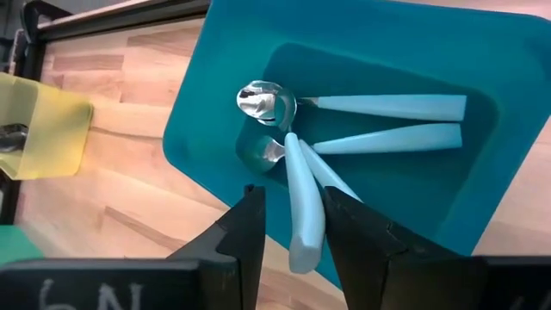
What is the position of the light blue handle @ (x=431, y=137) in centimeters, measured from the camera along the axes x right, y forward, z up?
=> (9.0, 15.9, 0.9)
